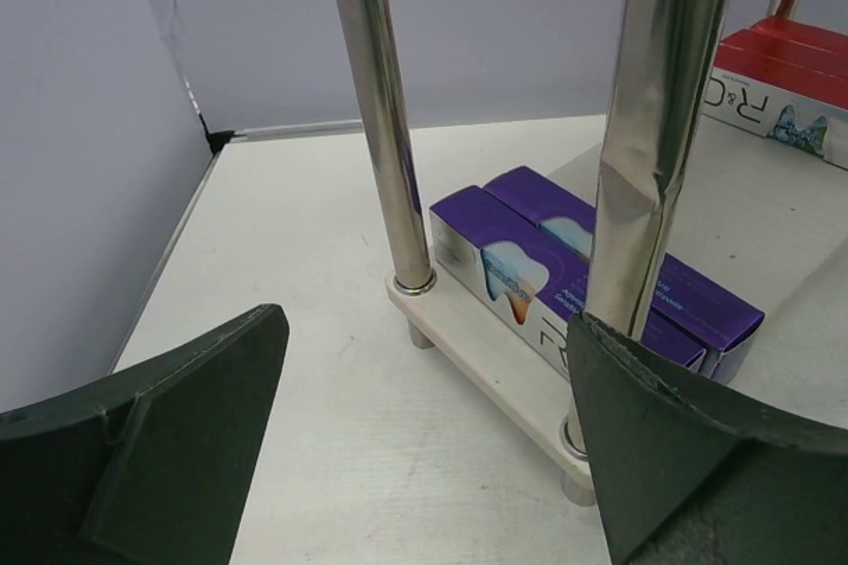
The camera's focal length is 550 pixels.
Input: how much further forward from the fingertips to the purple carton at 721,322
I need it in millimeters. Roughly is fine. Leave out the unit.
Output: 73
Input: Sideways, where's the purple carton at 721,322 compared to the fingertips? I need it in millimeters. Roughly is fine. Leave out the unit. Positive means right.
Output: 148
